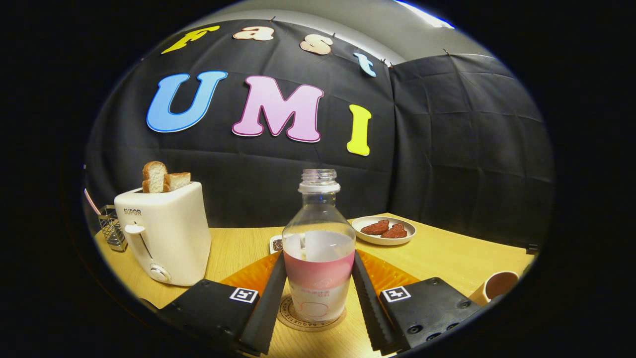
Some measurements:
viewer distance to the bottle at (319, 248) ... 4.2 inches
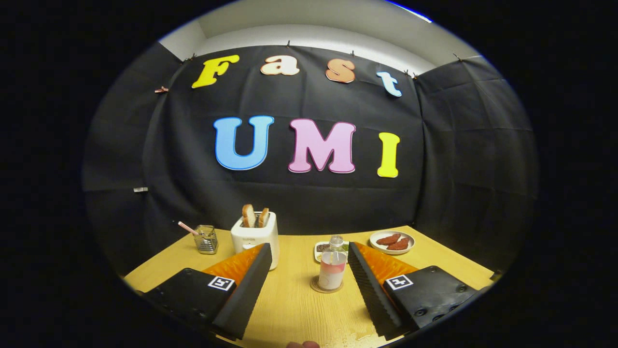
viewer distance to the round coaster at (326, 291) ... 12.1 inches
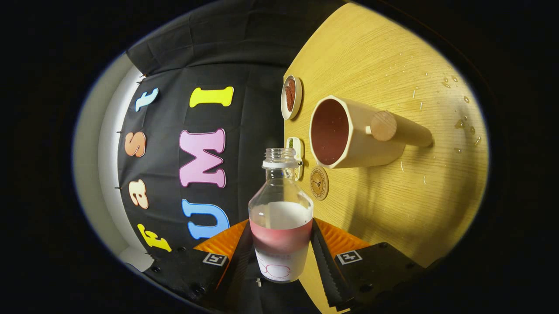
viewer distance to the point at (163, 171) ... 24.9 inches
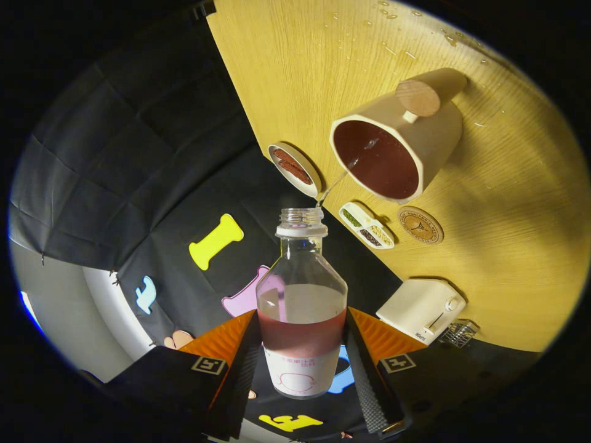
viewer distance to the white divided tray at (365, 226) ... 18.7 inches
